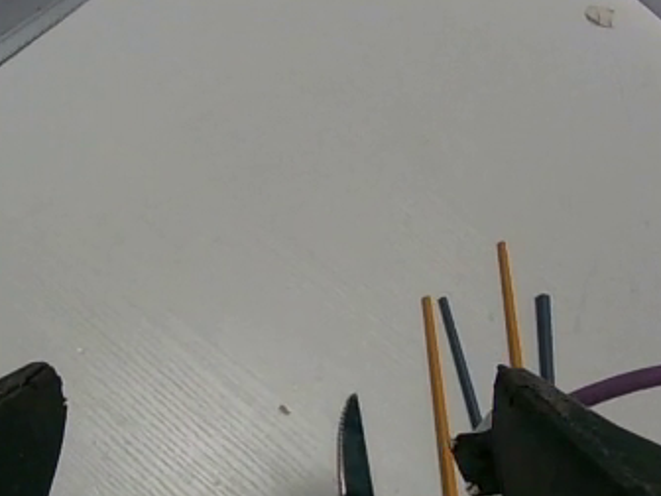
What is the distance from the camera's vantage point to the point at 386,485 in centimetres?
41.9

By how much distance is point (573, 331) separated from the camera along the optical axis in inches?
19.93

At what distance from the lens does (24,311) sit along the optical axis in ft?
1.284

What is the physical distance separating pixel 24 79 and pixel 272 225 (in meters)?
0.167

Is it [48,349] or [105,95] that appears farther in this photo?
[105,95]

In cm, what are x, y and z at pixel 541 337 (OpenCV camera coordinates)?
(13.4, 5.7, 49.4)

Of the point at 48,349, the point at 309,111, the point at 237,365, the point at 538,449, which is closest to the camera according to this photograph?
the point at 538,449

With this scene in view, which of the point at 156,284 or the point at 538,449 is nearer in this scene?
the point at 538,449

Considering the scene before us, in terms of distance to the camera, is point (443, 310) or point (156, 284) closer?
point (156, 284)

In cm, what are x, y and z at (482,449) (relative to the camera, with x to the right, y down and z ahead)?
(5.6, 7.4, 28.2)

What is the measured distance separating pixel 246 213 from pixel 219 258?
0.035 meters

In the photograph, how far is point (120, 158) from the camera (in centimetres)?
44.7

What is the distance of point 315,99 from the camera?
0.512 m

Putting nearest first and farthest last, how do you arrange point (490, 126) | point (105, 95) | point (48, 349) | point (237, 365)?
point (48, 349), point (237, 365), point (105, 95), point (490, 126)

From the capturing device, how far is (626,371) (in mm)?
508

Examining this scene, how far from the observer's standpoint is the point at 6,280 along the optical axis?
0.395 metres

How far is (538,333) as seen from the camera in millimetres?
495

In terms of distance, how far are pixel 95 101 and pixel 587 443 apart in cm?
41.2

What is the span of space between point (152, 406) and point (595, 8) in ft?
1.589

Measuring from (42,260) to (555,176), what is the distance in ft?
1.156

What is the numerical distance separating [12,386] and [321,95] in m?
0.411

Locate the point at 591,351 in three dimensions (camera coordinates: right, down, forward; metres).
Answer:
(0.169, 0.067, 0.504)

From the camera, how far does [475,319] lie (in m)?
0.484
